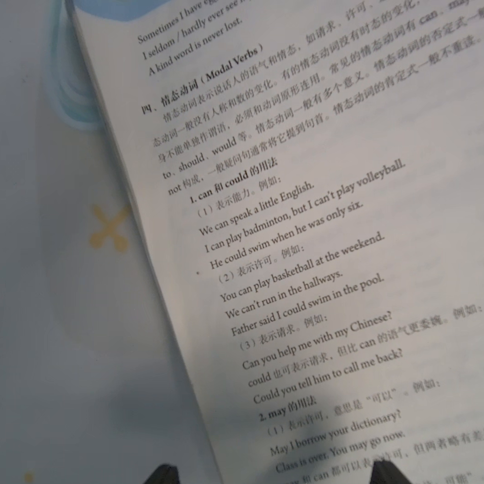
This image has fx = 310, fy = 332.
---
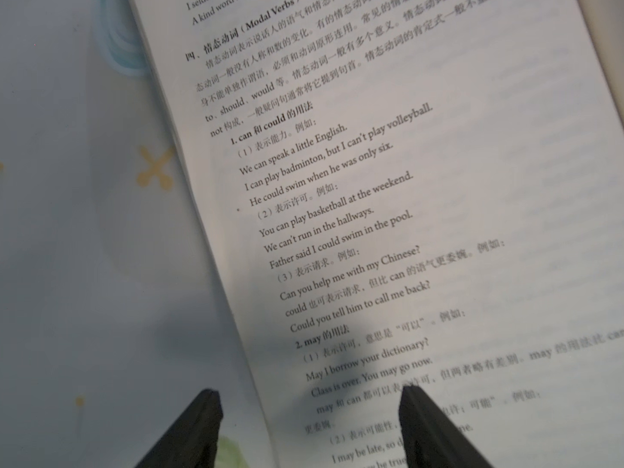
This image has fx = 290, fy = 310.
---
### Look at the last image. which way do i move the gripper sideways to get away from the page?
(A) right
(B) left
(B)

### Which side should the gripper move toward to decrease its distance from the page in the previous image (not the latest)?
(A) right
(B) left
(A)

